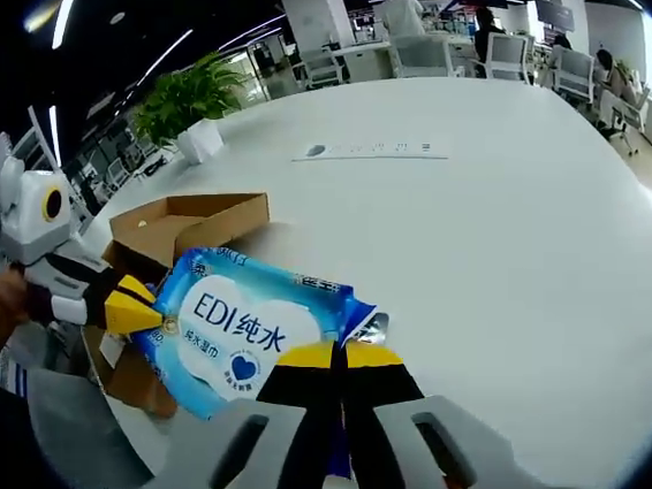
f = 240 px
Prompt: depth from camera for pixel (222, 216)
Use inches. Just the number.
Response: 9.6

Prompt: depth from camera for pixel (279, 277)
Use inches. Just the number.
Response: 5.8

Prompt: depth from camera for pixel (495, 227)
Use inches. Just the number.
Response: 8.8

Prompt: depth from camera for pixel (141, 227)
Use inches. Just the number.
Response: 15.0

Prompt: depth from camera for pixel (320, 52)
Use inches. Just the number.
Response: 97.0

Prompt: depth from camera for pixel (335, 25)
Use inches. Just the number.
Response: 140.9

